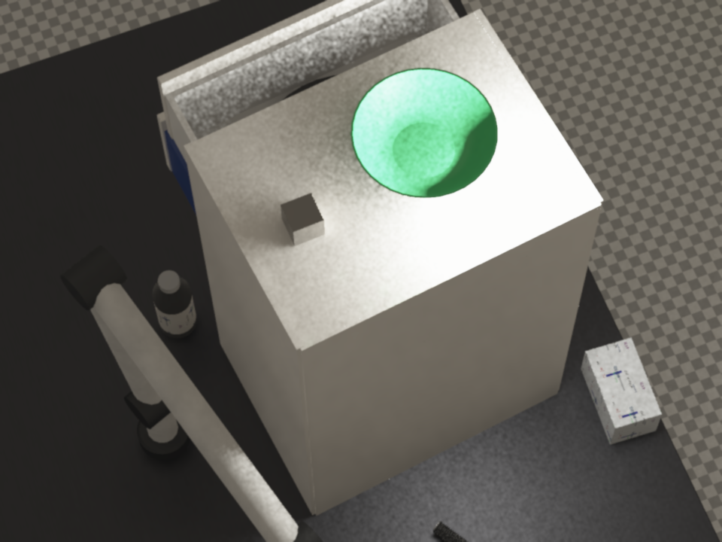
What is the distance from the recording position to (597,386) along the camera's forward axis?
9.378 feet

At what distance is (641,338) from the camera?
12.979 feet

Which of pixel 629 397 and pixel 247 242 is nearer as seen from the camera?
pixel 247 242

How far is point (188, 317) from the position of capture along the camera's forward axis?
2910mm

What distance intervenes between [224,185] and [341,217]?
143mm

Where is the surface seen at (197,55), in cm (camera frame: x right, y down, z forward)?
(-25.5, -33.6, 315.3)

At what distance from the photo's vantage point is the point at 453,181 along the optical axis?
2.350m

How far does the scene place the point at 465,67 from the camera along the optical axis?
2.429m

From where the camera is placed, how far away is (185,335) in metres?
2.955

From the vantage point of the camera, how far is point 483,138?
2.359 metres

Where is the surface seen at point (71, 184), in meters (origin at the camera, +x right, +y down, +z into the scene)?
(-0.438, -0.132, 3.062)

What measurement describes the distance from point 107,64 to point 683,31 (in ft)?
5.055

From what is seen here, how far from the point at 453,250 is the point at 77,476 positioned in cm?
80.9

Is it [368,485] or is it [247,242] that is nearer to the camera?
[247,242]

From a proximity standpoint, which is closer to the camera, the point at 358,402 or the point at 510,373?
the point at 358,402

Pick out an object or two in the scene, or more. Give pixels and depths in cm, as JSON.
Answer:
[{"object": "box", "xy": [620, 391], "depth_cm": 284.5}, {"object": "cube", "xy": [302, 219], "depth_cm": 230.4}]

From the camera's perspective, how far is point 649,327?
396.5cm

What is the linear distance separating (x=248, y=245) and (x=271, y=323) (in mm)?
100
